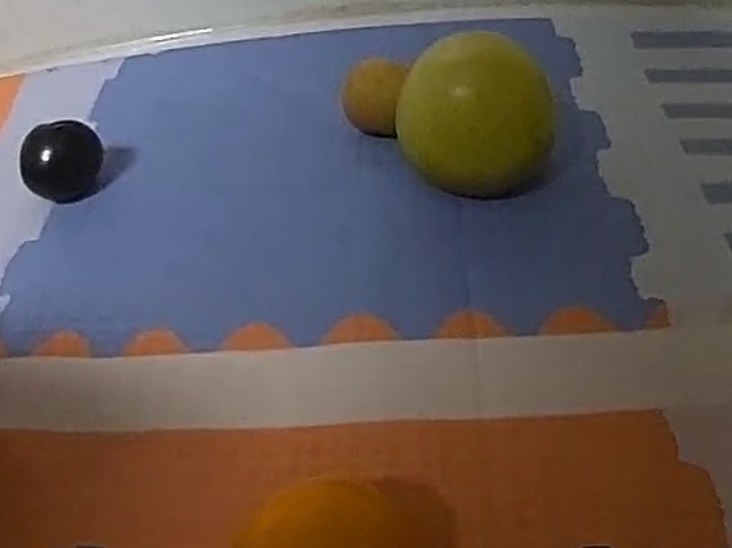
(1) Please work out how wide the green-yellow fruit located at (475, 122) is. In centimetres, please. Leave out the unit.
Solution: 4.6
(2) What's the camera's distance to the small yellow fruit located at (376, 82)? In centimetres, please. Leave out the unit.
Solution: 25.4
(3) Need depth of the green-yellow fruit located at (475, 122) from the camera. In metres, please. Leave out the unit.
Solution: 0.215
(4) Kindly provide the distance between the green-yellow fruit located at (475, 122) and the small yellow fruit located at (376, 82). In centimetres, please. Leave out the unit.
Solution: 5.3
